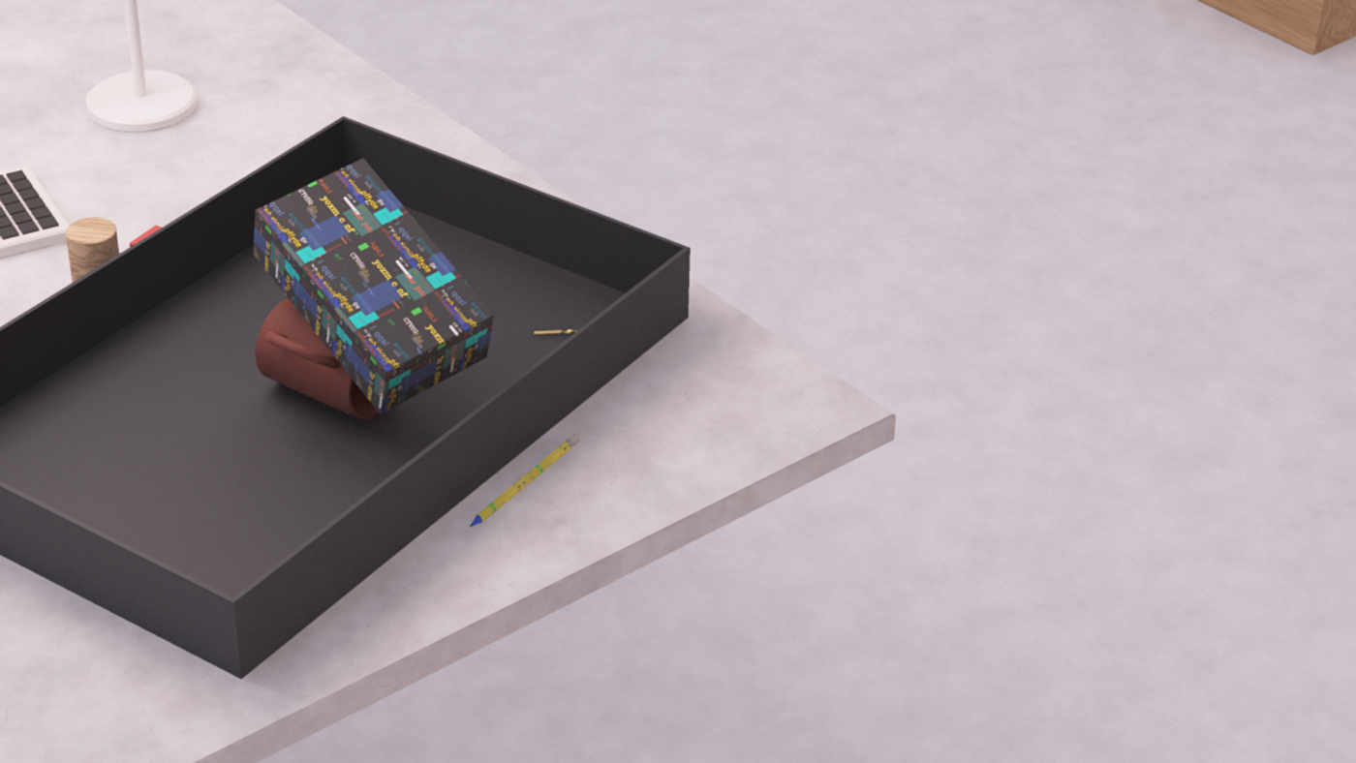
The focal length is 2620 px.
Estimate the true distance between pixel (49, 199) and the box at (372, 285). Best guess: 1.6 ft.
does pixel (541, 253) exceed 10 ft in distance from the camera No
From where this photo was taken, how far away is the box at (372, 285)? The depth is 7.0 ft.
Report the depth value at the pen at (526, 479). 7.1 ft.
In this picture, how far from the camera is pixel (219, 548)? 6.8 ft from the camera.
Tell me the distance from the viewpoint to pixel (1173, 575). 10.2 ft or so.
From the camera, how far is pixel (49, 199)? It's 8.1 ft away.
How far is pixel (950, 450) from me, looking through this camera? 10.8 ft.
